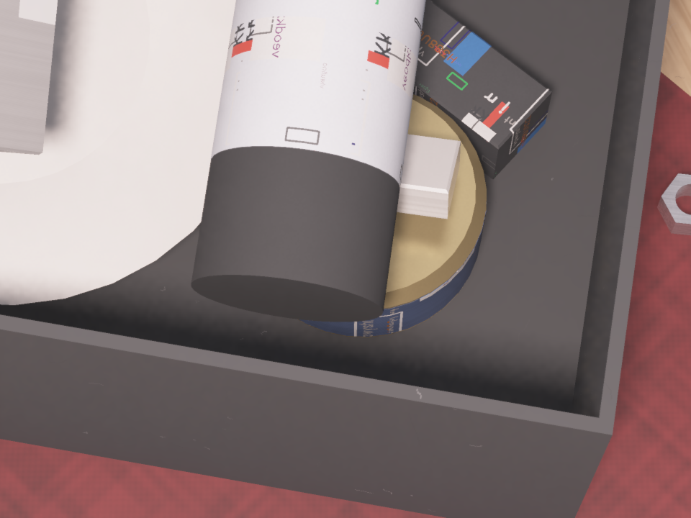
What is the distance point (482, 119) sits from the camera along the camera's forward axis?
657 mm

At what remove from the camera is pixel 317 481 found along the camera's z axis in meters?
0.62

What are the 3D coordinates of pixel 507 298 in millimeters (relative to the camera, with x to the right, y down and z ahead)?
(57, 14, 660)

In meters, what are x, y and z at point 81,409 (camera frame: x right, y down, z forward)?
(-0.083, 0.048, 0.592)

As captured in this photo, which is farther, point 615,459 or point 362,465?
point 615,459

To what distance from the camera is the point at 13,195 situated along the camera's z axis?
0.63m

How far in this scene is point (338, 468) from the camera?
60.1 cm

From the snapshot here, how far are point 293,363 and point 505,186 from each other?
0.334ft

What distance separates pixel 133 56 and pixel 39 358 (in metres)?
0.14

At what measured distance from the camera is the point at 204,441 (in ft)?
1.97

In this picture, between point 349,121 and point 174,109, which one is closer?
point 349,121

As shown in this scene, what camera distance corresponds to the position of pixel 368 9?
1.872ft

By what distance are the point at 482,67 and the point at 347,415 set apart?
6.72 inches

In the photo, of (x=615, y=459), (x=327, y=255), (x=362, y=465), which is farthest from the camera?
(x=615, y=459)

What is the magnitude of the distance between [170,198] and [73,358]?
112mm

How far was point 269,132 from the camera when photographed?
0.56 m

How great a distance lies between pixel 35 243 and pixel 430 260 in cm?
13.2

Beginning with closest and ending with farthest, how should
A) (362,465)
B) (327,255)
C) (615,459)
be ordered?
(327,255), (362,465), (615,459)

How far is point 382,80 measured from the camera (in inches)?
22.47

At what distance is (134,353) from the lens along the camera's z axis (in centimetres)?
52.9

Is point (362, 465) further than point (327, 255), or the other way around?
point (362, 465)

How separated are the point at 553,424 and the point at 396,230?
0.430ft

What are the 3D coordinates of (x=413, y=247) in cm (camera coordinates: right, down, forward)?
(2.3, -0.4, 62.9)
